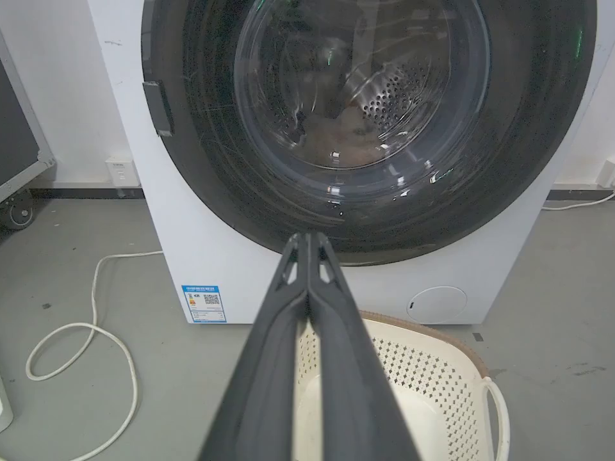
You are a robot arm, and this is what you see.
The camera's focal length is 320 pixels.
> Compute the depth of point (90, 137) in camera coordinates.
101.7 cm
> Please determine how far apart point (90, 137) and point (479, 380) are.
123.4 cm
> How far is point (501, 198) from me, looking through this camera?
40.7 cm
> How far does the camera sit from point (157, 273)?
82.9 cm
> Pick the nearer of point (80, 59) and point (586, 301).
Point (586, 301)
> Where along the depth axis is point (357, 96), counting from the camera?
42.3 cm
